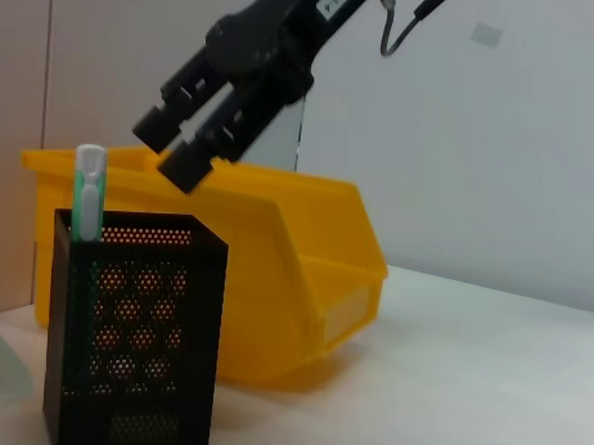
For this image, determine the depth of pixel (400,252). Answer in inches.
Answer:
35.1 inches
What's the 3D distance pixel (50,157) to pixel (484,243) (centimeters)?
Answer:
50.9 centimeters
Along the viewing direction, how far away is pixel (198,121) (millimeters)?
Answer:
736 millimeters
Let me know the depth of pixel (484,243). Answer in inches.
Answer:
33.7 inches
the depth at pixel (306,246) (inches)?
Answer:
22.8 inches
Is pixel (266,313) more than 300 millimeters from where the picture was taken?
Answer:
yes
